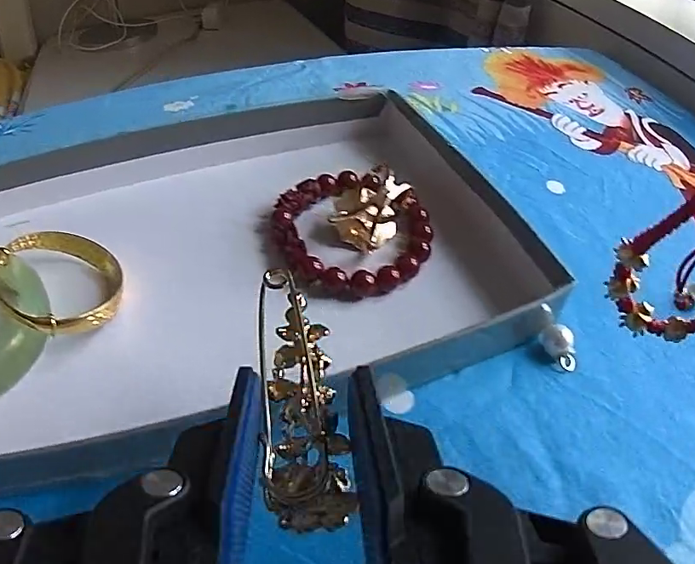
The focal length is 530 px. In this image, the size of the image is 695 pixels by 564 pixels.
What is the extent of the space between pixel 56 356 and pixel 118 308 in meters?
0.035

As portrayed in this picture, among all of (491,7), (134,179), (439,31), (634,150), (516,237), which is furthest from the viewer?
(439,31)

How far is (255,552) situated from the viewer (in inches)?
5.90

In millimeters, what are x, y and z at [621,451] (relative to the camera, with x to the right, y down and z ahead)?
(111, 69, 184)

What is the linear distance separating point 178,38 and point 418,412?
2.692 ft

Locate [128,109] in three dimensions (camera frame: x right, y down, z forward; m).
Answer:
(-0.152, -0.120, 0.329)

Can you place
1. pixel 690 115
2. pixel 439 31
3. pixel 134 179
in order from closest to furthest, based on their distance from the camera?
1. pixel 134 179
2. pixel 690 115
3. pixel 439 31

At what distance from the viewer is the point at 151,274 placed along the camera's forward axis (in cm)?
22.4

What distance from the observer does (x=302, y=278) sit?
22.8 cm

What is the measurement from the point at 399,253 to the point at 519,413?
0.094 metres

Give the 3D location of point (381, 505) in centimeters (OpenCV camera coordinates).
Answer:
(0.6, 3.6, 7.9)

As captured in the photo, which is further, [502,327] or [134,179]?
[134,179]

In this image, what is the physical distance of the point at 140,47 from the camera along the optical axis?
767 millimetres

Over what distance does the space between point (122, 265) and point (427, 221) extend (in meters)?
0.147

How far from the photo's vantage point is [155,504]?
71 millimetres

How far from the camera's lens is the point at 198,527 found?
0.073 m

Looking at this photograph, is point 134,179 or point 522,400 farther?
point 134,179

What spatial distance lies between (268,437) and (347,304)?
0.115m

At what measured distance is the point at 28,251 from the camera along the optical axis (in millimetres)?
225

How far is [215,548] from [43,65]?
92.3 cm

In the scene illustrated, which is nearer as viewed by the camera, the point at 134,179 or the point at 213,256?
the point at 213,256

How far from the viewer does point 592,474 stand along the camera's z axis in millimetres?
177

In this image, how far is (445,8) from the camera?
0.757 metres
